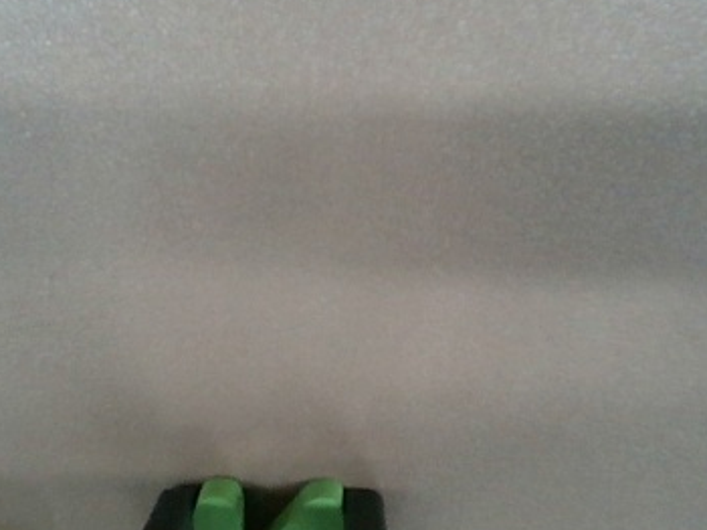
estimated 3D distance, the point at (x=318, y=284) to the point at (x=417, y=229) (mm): 21
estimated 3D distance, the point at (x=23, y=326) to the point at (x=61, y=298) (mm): 10
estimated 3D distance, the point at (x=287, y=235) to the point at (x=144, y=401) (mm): 44
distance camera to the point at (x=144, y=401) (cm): 15.1
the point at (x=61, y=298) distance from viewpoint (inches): 5.7
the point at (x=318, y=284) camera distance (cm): 14.5
